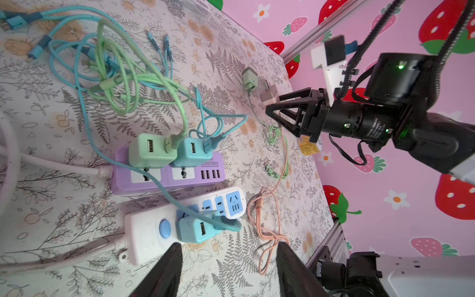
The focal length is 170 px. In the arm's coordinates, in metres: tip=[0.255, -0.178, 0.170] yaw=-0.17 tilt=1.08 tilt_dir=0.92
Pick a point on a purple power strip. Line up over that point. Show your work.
Purple power strip: at (127, 182)
Going straight down, the gripper lands at: (149, 246)
Offset right in the image ≈ -0.037 m
Offset up in the image ≈ 0.062 m
Image right, in the arm's axes = (cos(yaw), sin(yaw)) = (cos(-0.17), sin(-0.17)) = (0.986, -0.169)
Image up, in the arm's axes = (-sin(yaw), cos(yaw)) = (0.169, 0.986)
Move = offset right × image right + offset up × image up = -0.037 × (0.986, -0.169) + 0.062 × (0.169, 0.986) = (-0.026, 0.067) m
Goal = tip + move = (0.255, -0.178) + (-0.026, 0.067) = (0.229, -0.111) m
Length of the move = √((-0.026)² + 0.067²) = 0.072 m
Already lined up (within 0.02 m)? 0.072 ≥ 0.02, so no
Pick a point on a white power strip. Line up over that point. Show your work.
White power strip: at (147, 227)
Going straight down, the gripper lands at: (149, 246)
Offset right in the image ≈ -0.006 m
Offset up in the image ≈ 0.019 m
Image right, in the arm's axes = (cos(yaw), sin(yaw)) = (cos(-0.17), sin(-0.17)) = (0.986, -0.169)
Image up, in the arm's axes = (-sin(yaw), cos(yaw)) = (0.169, 0.986)
Move = offset right × image right + offset up × image up = -0.006 × (0.986, -0.169) + 0.019 × (0.169, 0.986) = (-0.003, 0.020) m
Goal = tip + move = (0.255, -0.178) + (-0.003, 0.020) = (0.252, -0.158) m
Length of the move = √((-0.003)² + 0.020²) = 0.02022 m
Already lined up (within 0.02 m)? 0.02022 ≥ 0.02, so no
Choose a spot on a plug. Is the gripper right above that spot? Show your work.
Plug: at (149, 155)
Going straight down, the gripper lands at: (149, 246)
Offset right in the image ≈ -0.032 m
Offset up in the image ≈ 0.078 m
Image right, in the arm's axes = (cos(yaw), sin(yaw)) = (cos(-0.17), sin(-0.17)) = (0.986, -0.169)
Image up, in the arm's axes = (-sin(yaw), cos(yaw)) = (0.169, 0.986)
Move = offset right × image right + offset up × image up = -0.032 × (0.986, -0.169) + 0.078 × (0.169, 0.986) = (-0.018, 0.082) m
Goal = tip + move = (0.255, -0.178) + (-0.018, 0.082) = (0.237, -0.096) m
Length of the move = √((-0.018)² + 0.082²) = 0.084 m
Lined up (within 0.02 m)? 0.084 ≥ 0.02, so no
